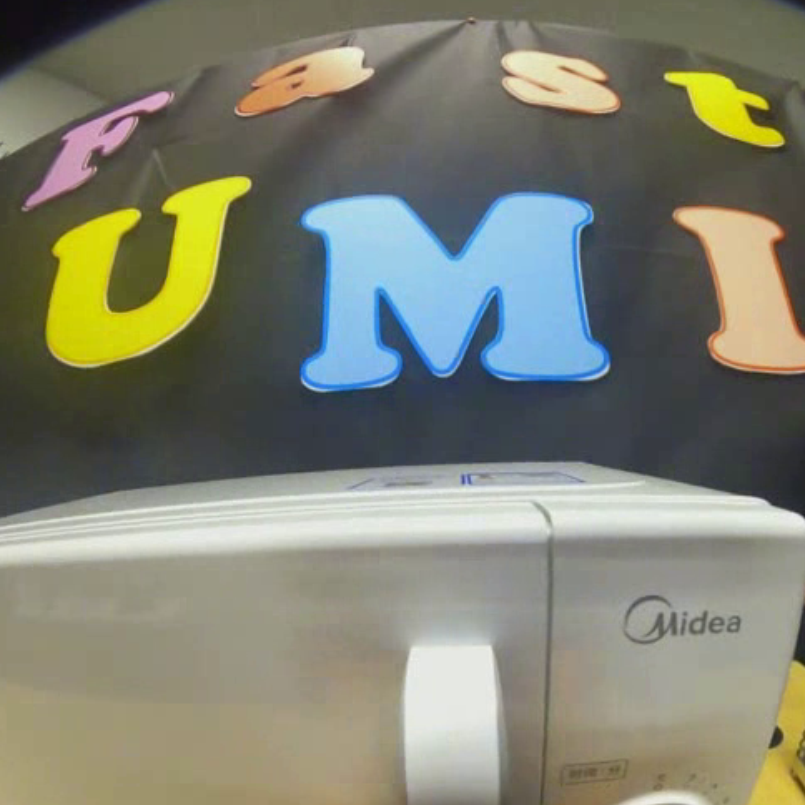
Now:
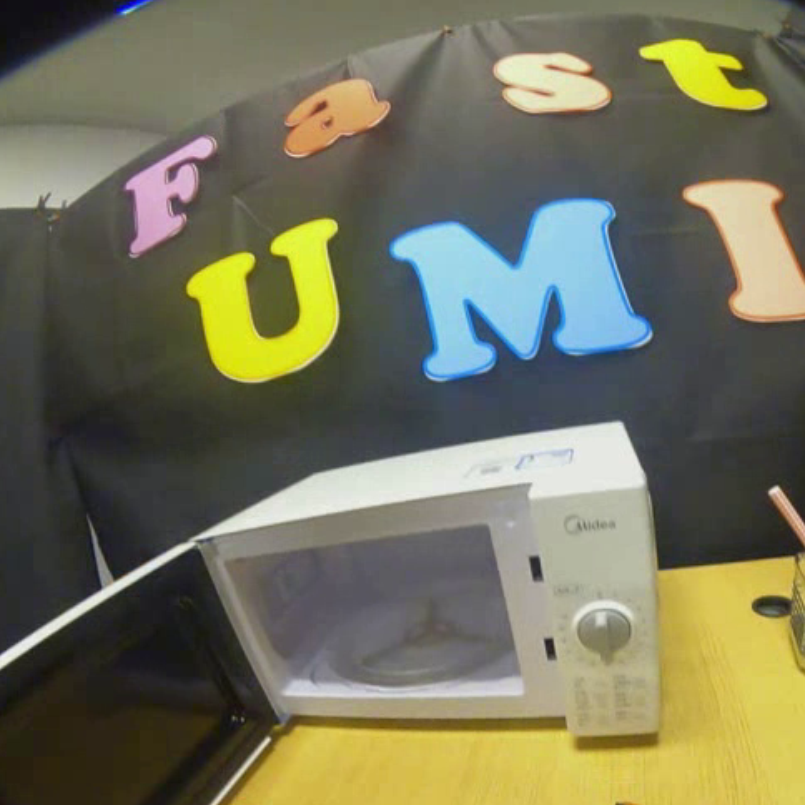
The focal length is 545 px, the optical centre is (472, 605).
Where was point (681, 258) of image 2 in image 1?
[659, 282]
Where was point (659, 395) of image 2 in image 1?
[606, 441]
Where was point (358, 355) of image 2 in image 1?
[220, 344]
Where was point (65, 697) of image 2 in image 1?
out of view
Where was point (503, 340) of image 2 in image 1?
[415, 347]
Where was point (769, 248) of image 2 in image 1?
[761, 288]
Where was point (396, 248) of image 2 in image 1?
[311, 217]
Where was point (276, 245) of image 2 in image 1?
[171, 202]
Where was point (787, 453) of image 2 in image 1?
hidden
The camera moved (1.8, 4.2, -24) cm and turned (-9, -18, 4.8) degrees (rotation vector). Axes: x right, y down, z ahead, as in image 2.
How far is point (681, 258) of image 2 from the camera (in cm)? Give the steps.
Same point in image 1: (659, 282)
Lens distortion: too large to triangulate
Estimated depth: about 58.6 cm
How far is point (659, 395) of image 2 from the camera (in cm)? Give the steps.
Same point in image 1: (606, 441)
Lens distortion: too large to triangulate
Estimated depth: about 68.8 cm
